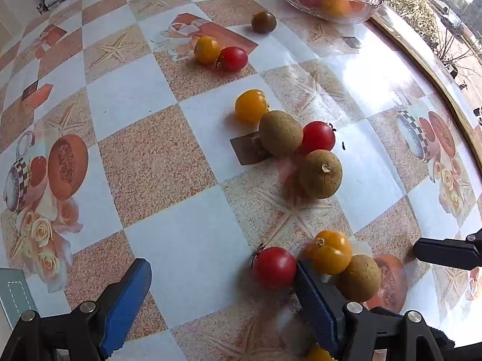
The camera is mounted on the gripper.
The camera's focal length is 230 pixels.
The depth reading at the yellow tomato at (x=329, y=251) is 104 millimeters.
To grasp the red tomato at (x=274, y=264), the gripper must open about 23 millimeters.
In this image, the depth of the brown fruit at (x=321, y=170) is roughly 108 millimeters.
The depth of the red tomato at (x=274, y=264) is 106 millimeters.
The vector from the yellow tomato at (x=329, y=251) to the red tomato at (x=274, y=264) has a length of 30 millimeters.
